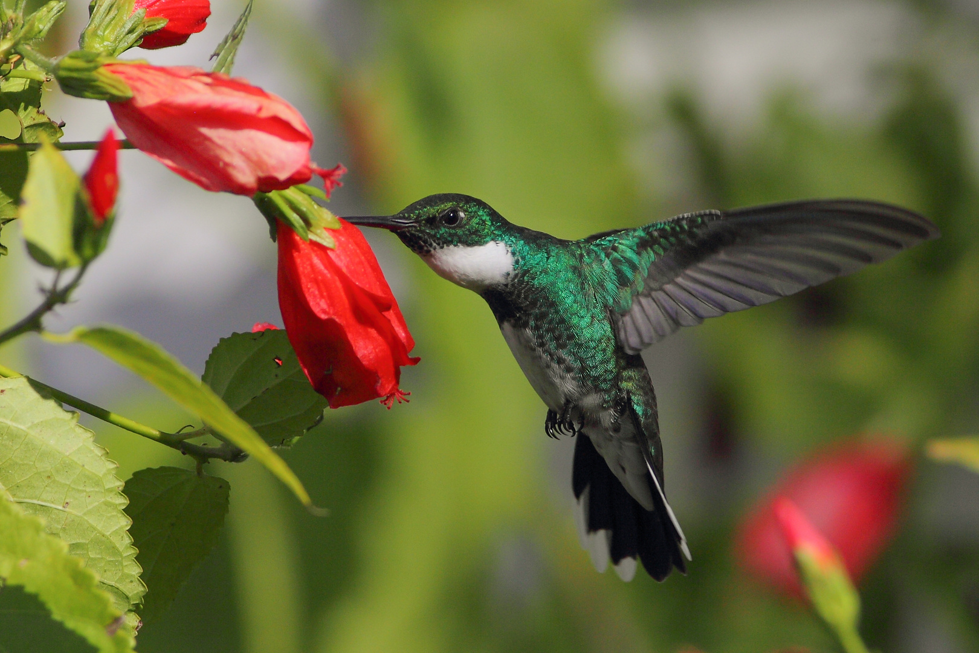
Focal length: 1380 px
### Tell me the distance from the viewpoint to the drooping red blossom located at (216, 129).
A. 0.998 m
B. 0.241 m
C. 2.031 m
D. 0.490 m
B. 0.241 m

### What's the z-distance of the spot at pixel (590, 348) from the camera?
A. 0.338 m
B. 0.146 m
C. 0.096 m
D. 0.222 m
A. 0.338 m

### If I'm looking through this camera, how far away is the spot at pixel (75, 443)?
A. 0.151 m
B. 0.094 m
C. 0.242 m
C. 0.242 m

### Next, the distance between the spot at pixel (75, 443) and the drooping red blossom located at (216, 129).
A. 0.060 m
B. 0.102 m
A. 0.060 m

